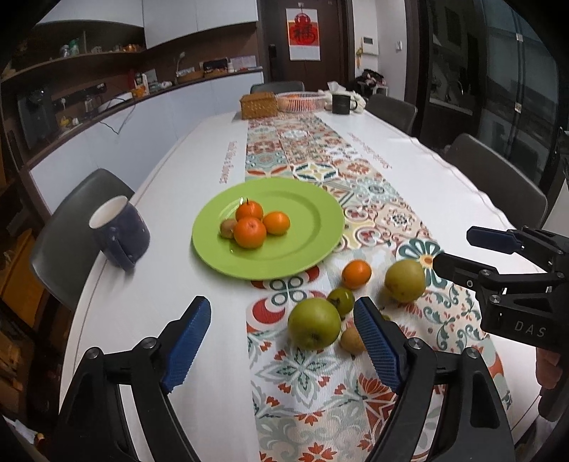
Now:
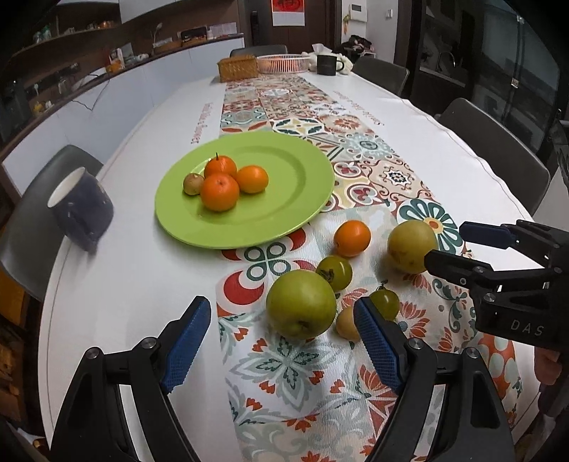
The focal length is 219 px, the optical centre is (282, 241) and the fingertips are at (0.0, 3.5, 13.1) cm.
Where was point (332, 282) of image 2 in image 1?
[338, 307]
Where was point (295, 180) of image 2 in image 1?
[312, 223]
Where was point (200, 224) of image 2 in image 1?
[233, 258]
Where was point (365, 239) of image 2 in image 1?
[367, 275]
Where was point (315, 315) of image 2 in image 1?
[324, 329]
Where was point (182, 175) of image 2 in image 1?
[216, 215]
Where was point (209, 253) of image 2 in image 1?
[241, 283]
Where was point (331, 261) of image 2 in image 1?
[339, 291]
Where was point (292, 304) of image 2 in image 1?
[306, 321]
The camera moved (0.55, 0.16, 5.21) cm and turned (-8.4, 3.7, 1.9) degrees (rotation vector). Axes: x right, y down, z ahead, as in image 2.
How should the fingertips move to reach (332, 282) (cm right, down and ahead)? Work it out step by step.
In image 1: (338, 307)
Lens distortion: too large to triangulate
Estimated depth ≈ 16.3 cm
Right of the camera ≈ 3.9 cm
Down from the camera ≈ 3.2 cm
Offset = (right, down, depth) − fingertips = (3.9, 3.2, 16.3) − (0.0, 3.5, 13.1) = (3.9, -0.3, 3.2) cm
Between the fingers? no
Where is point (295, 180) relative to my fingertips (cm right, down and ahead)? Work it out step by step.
In image 1: (312, 223)
Lens distortion: small
Corrected for the turn = (312, 223) rotated by (8.4, -3.7, -1.9) degrees = (297, 189)
Shift in y = 189 − 180 = 9 px, too small to triangulate
Estimated depth ≈ 25.8 cm
Right of the camera ≈ 1.7 cm
Down from the camera ≈ -7.5 cm
Offset = (right, down, depth) − fingertips = (1.7, -7.5, 25.8) − (0.0, 3.5, 13.1) = (1.7, -11.0, 12.7) cm
Between the fingers? no
